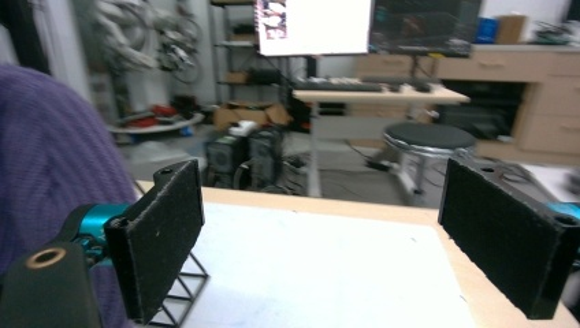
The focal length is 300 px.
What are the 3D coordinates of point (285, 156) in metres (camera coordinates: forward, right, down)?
(2.306, -0.041, -0.051)

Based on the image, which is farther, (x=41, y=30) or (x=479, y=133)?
(x=479, y=133)

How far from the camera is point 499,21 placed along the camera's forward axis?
205.8 centimetres

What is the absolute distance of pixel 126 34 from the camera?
2587 mm

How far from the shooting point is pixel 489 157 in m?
2.37

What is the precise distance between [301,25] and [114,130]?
6.633 ft

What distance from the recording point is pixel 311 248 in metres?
0.37

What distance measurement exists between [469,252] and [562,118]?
280.8 centimetres

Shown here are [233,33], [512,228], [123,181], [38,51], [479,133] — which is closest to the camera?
[512,228]

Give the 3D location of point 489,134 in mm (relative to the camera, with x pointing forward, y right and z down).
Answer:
(2392, 1609, -231)

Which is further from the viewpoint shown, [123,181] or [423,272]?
[423,272]

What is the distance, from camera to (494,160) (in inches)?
92.38

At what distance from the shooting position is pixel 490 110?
91.31 inches

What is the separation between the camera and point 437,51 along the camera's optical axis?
1600 millimetres

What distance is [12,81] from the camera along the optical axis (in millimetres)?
151

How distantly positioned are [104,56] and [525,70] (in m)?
3.39

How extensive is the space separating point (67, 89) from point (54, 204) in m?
0.07

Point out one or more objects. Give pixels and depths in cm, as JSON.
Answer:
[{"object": "beanie", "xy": [55, 149], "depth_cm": 14.6}, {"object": "rack", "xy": [181, 293], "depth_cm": 30.4}]
